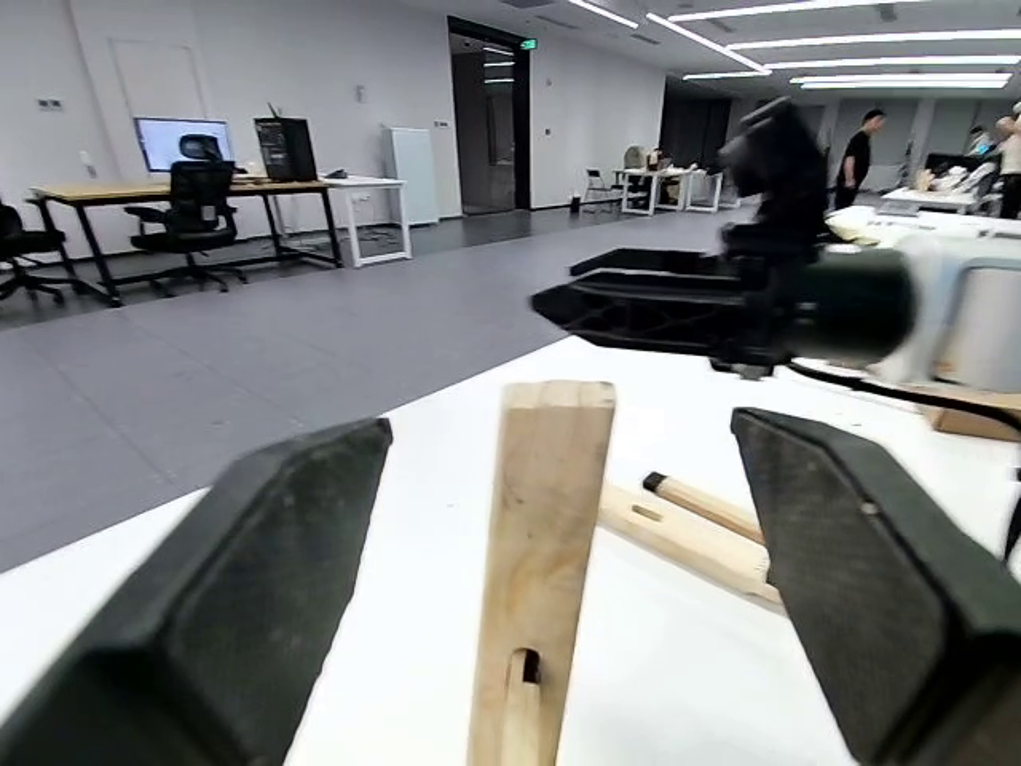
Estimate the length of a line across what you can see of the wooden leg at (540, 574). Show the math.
Physical size ≈ 2.5 cm
Opposite edges: (486, 568), (585, 579)
Size in pixels = √((585 − 486)² + (579 − 568)²) = 100 px
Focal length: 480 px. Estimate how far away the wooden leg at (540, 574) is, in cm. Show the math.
Distance = focal length × physical size ÷ size in pixels = 480 × 2.5 ÷ 100 = 12.0 cm
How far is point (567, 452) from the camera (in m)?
0.112
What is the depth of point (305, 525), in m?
0.069
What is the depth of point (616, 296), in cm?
19.7
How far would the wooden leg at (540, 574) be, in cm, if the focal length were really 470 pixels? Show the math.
Distance = focal length × physical size ÷ size in pixels = 470 × 2.5 ÷ 100 = 11.8 cm
